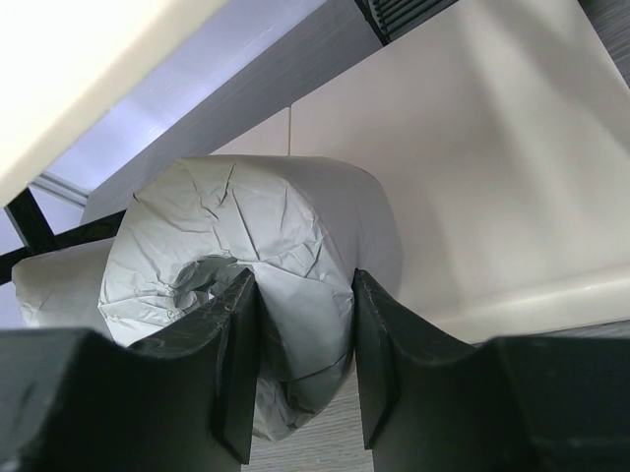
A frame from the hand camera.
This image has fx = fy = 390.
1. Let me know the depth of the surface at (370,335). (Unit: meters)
0.098 m.
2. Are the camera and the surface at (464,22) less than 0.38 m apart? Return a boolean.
True
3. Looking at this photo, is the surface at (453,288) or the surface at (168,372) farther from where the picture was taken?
Probably the surface at (453,288).
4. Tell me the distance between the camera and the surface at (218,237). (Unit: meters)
Approximately 0.122 m.
